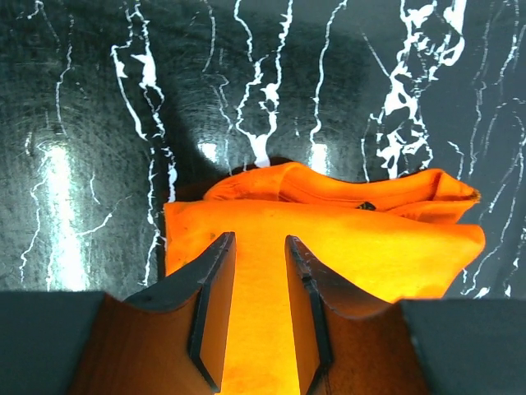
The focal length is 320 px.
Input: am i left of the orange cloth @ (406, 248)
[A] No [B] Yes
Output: B
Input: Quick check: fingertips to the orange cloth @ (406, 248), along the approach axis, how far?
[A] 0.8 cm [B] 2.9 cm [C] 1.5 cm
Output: B
